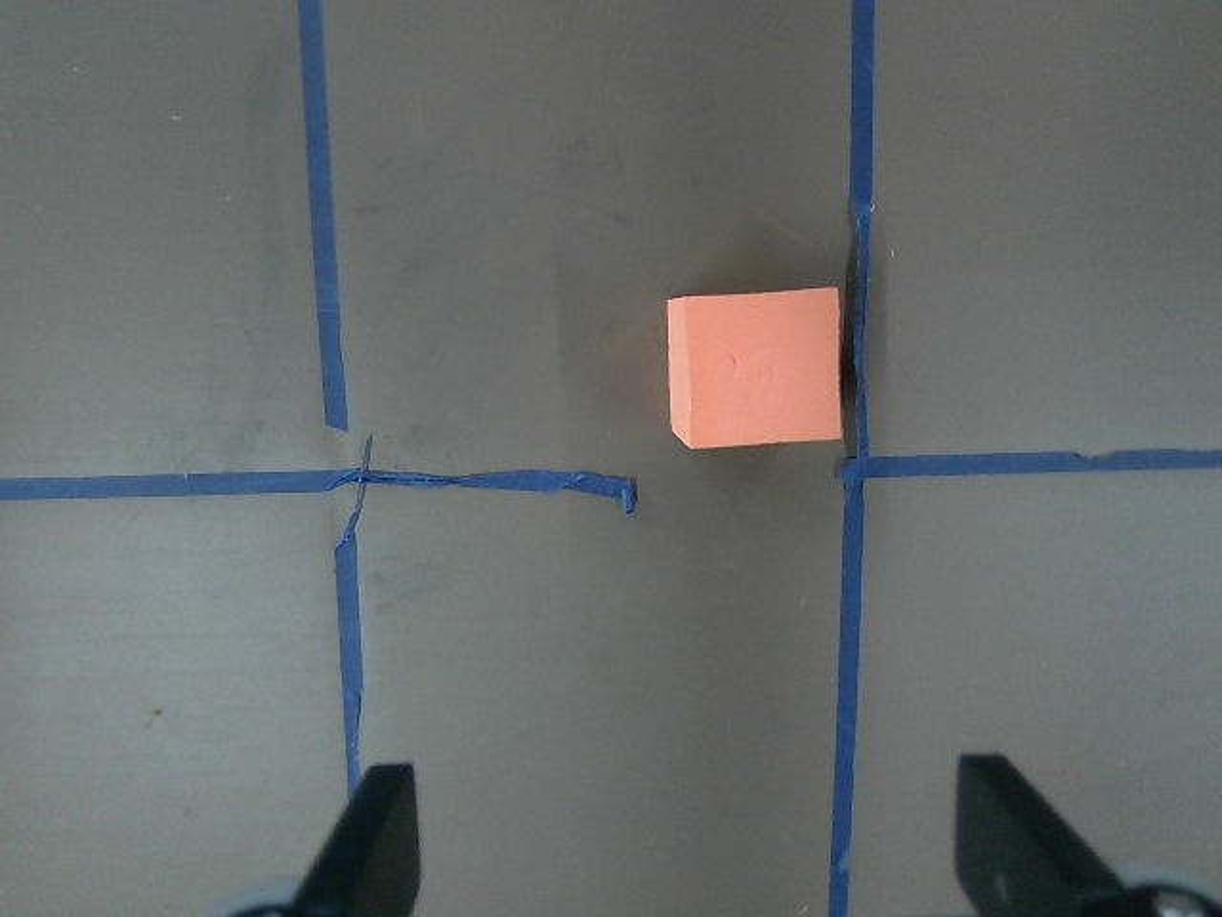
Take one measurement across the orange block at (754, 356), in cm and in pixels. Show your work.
True span ≈ 5.7 cm
Edge pixels: (751, 294), (760, 441)
Span in the image = √((760 − 751)² + (441 − 294)²) = 147 px
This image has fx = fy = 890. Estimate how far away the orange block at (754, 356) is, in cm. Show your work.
Depth = focal length × true span ÷ span in the image = 890 × 5.7 ÷ 147 = 34.5 cm
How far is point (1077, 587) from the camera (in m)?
0.43
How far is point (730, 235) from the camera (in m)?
0.39
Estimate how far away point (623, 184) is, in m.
0.39
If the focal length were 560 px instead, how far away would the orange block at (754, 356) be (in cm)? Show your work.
Depth = focal length × true span ÷ span in the image = 560 × 5.7 ÷ 147 = 21.7 cm
